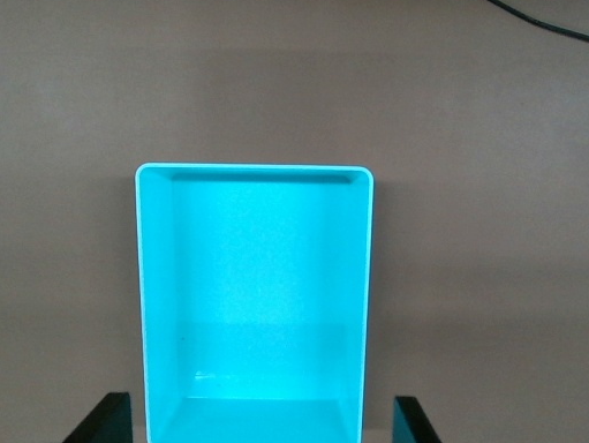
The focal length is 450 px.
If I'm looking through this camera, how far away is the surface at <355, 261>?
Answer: 51.0 centimeters
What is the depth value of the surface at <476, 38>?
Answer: 53.9 centimeters
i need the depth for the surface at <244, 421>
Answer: 53.3 centimeters
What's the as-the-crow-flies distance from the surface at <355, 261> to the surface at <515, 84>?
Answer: 29.2 centimeters
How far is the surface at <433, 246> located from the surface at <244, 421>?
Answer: 32.1 centimeters
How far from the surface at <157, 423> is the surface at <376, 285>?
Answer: 30.9 centimeters
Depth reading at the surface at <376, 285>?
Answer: 56.8 centimeters
